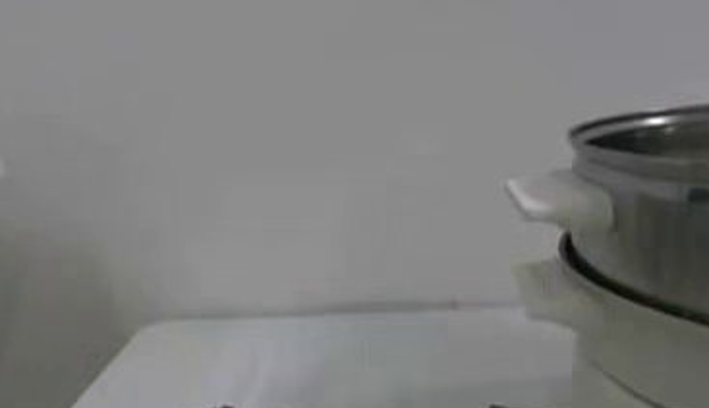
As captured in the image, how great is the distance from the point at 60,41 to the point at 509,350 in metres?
0.555

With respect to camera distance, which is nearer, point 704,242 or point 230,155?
point 704,242

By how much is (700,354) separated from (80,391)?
702 mm

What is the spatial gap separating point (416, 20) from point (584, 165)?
0.337 m

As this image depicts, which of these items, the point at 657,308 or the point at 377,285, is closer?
the point at 657,308

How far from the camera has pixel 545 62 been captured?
650 millimetres

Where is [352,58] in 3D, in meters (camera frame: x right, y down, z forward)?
(-0.003, -0.145, 0.660)

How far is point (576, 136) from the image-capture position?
1.376 feet

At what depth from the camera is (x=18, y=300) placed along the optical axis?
2.423ft

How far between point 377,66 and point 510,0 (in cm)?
14.1

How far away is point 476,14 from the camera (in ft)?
2.113

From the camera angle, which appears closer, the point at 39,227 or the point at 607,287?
the point at 607,287

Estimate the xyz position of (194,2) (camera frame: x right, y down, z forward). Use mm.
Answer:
(-163, -201, 658)

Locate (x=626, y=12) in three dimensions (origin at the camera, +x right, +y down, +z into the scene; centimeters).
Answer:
(26.0, -18.1, 63.6)

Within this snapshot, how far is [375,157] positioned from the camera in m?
0.679

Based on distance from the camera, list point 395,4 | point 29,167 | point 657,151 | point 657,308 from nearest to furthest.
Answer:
point 657,308, point 657,151, point 395,4, point 29,167

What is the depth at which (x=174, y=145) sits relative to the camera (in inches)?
27.16

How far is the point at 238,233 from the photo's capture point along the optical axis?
70.6 cm

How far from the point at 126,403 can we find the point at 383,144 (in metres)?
0.358

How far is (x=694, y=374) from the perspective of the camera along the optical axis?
30.4 cm

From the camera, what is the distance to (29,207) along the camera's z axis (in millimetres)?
714

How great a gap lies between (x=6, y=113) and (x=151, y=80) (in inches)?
6.75

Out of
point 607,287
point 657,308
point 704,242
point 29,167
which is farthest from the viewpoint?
point 29,167
